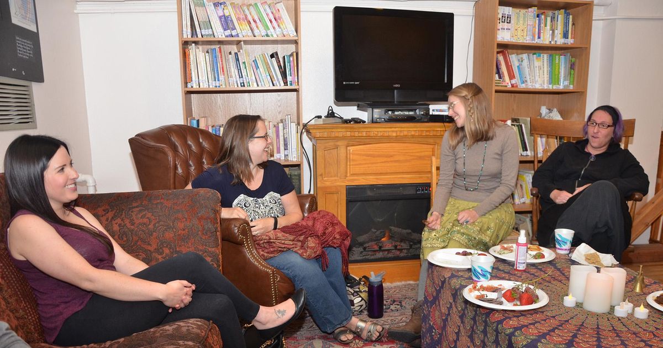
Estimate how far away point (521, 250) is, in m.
1.592
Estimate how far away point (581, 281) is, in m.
1.354
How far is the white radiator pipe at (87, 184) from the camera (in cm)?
234.0
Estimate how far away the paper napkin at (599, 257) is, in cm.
165.2
